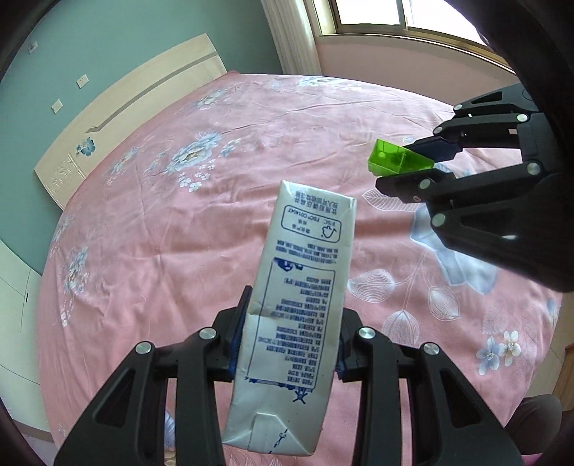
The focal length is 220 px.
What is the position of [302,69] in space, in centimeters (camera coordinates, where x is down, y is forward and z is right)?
(-140.5, 142.5, 11.2)

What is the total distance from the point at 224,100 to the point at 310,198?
3.602 ft

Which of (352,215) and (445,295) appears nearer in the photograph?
(352,215)

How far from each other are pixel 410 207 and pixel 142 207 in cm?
64.8

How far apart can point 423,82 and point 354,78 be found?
556 millimetres

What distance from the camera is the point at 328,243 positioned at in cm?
9.1

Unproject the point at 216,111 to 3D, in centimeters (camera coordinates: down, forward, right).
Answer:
(-56.7, 82.5, -32.4)

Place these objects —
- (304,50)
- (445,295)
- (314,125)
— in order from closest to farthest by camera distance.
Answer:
(445,295) < (314,125) < (304,50)

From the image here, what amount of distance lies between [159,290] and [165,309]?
4.6 centimetres

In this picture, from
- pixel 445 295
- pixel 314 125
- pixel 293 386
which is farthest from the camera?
pixel 314 125

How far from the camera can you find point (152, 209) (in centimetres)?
48.8

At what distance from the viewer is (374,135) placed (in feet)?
1.389

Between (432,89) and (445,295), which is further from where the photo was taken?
(432,89)

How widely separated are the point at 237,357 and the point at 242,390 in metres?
0.013

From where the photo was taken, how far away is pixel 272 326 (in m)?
0.077

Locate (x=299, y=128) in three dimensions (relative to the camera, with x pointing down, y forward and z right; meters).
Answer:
(-0.282, 0.517, 0.026)

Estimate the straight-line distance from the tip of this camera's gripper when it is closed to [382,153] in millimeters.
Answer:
111

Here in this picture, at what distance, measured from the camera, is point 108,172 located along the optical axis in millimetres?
910

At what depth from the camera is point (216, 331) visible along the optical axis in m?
0.077

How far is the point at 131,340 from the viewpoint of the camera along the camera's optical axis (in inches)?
11.21

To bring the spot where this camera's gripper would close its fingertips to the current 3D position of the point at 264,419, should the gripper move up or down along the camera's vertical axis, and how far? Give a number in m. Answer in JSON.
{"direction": "down", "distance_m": 0.032}

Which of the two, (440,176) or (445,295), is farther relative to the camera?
(445,295)

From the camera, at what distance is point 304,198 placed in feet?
0.314

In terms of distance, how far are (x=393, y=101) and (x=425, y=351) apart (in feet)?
2.244

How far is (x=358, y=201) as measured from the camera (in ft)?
1.074

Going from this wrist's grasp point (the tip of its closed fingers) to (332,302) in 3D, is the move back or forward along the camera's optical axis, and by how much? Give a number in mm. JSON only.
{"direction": "back", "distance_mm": 48}

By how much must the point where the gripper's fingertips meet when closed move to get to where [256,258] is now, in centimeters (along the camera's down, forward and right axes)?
(-0.4, 19.4, -4.9)
